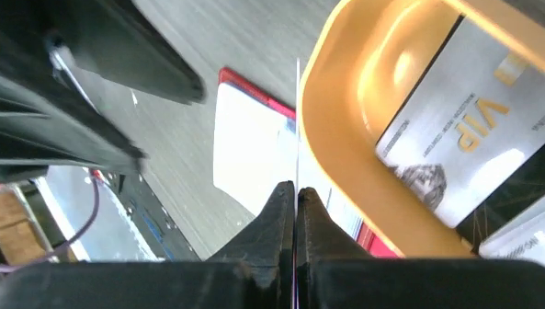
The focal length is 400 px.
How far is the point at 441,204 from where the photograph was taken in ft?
0.60

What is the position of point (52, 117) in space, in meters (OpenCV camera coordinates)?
(-0.075, -0.013, 0.143)

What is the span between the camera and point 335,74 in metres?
0.19

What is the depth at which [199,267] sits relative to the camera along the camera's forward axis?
3.5 centimetres

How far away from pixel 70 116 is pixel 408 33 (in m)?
0.14

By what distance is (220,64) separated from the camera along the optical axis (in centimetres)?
30.5

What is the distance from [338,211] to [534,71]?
148 mm

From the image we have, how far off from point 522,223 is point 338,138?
0.09 meters

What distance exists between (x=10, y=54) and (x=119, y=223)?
534 mm

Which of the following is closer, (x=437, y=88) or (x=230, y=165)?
(x=437, y=88)

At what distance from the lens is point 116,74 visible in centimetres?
18.7

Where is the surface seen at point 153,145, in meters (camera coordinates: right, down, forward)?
(-0.129, -0.010, 0.448)

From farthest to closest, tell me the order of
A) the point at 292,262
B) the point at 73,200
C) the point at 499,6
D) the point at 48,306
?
1. the point at 73,200
2. the point at 499,6
3. the point at 292,262
4. the point at 48,306

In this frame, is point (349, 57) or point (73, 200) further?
point (73, 200)

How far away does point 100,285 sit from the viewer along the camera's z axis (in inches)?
1.37

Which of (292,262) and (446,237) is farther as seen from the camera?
(446,237)

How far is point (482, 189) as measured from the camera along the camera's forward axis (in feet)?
0.54

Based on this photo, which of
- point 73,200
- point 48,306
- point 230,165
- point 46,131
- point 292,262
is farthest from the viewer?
point 73,200

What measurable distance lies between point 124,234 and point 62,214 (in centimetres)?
41.9

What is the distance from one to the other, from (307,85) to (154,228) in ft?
1.32

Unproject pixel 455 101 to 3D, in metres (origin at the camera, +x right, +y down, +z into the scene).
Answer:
(0.077, -0.022, 0.161)

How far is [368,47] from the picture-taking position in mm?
187

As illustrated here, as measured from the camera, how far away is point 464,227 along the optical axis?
0.579 ft
